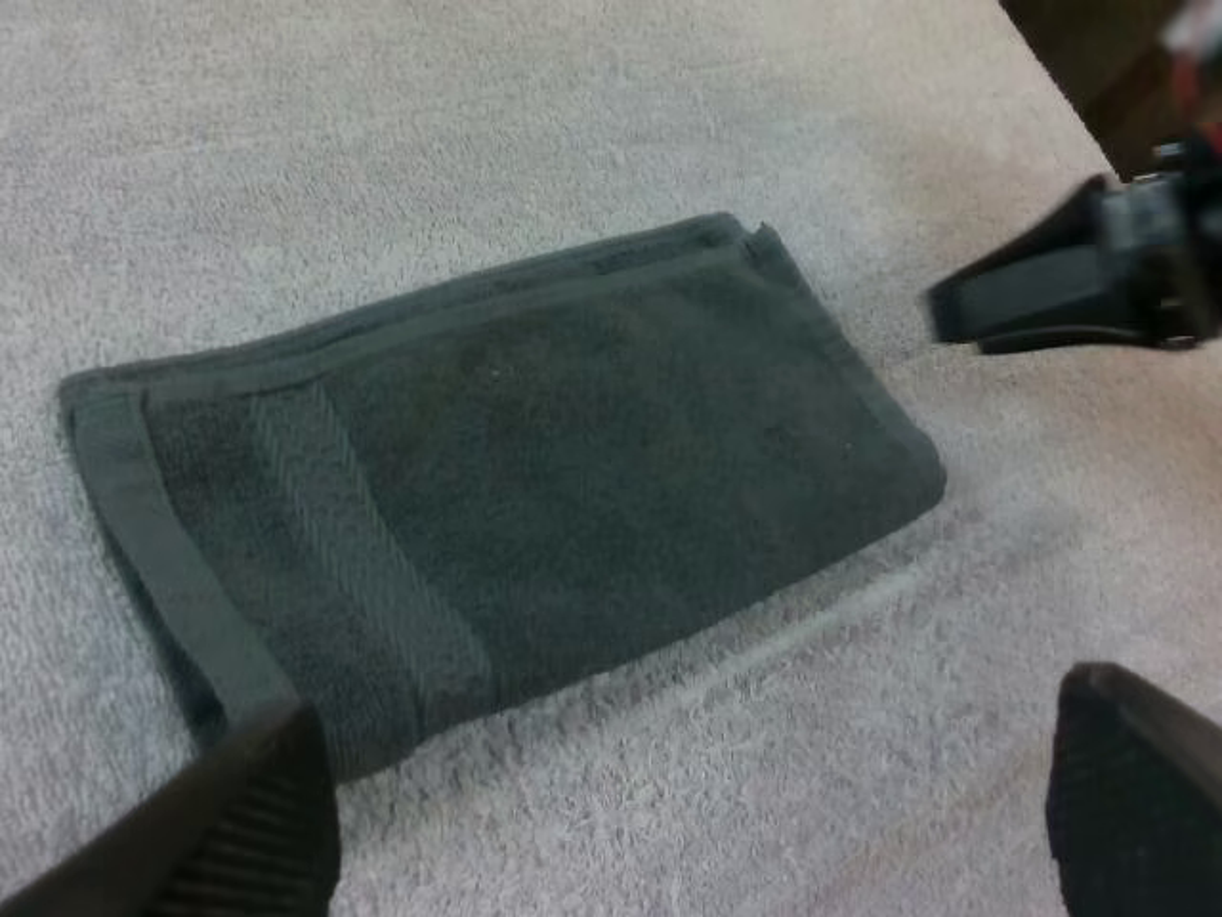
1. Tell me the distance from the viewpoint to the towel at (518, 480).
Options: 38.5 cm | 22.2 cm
38.5 cm
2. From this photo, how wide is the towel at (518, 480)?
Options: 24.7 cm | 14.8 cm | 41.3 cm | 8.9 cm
14.8 cm
